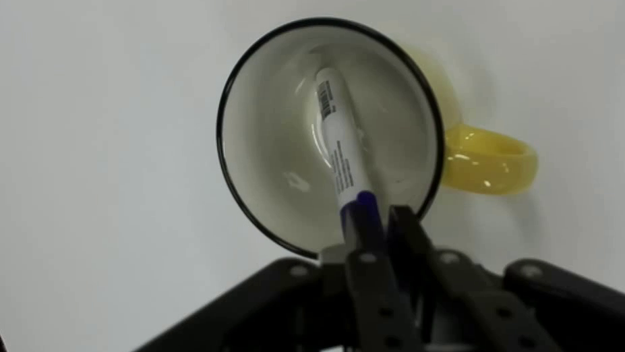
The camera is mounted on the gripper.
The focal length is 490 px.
the surface at (421,315) range from camera (centimeters): 13.5
sensor-to-surface at (487,334) distance (centimeters): 9.3
the surface at (527,183) distance from viewpoint (centimeters): 19.6
the surface at (274,294) to the surface at (527,183) dist (centimeters): 12.8
range to the surface at (274,294) (centimeters): 11.0
